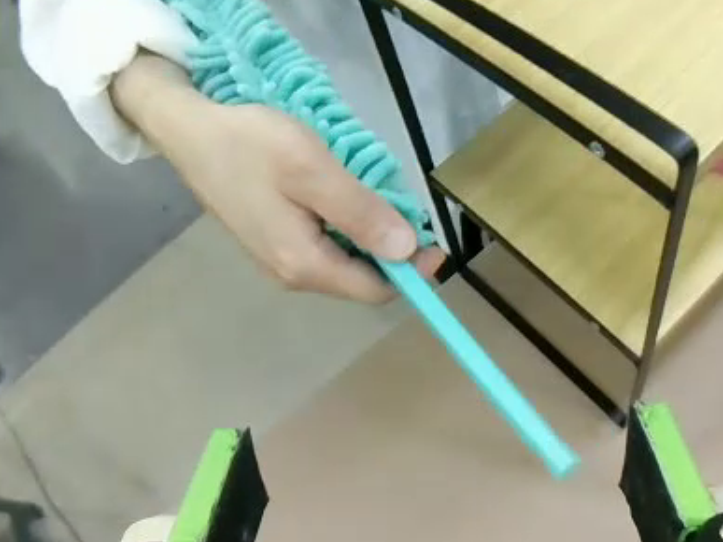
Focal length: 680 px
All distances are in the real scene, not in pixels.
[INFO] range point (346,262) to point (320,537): 33.2 centimetres
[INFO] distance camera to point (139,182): 223.7 centimetres
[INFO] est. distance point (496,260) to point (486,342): 8.2 centimetres
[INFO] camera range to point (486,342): 58.6 centimetres
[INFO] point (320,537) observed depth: 54.8 centimetres
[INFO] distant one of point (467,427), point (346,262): Point (467,427)
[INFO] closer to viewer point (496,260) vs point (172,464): Point (496,260)
